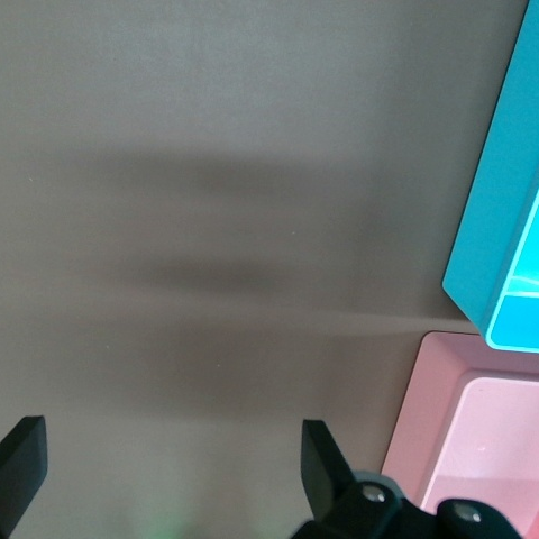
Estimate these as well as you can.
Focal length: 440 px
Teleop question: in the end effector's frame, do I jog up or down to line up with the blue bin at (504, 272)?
up
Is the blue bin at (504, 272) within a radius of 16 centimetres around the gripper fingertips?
no
